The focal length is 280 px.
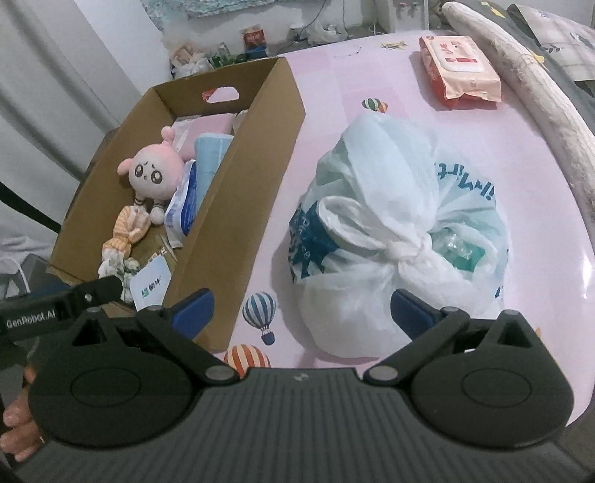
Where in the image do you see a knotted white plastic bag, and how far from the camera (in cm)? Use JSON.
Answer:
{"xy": [401, 208], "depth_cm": 18.2}

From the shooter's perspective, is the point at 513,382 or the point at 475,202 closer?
the point at 513,382

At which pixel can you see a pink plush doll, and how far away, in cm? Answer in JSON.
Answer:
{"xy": [152, 174], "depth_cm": 36.8}

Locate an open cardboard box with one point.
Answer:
(238, 178)

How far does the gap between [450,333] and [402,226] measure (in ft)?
0.391

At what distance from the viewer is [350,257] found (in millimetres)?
203

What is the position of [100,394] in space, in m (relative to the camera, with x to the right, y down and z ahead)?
(-0.045, 0.036, 0.041)

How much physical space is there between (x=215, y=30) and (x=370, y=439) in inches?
77.76

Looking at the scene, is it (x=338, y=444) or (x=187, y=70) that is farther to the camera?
(x=187, y=70)

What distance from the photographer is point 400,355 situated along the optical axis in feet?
0.209

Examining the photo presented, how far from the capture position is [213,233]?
0.250 m

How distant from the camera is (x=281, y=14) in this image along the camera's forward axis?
1311 millimetres

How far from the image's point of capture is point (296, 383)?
0.054m

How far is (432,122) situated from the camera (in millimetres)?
330

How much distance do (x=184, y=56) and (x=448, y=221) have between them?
76.67 inches

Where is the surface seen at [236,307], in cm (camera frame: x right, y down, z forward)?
(-7.1, 8.0, 29.0)

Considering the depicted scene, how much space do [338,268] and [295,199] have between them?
148 millimetres

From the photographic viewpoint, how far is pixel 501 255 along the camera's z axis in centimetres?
18.6

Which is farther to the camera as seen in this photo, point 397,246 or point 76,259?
point 76,259

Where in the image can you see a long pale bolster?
[528,85]

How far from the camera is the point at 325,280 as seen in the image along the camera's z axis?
20.7 centimetres
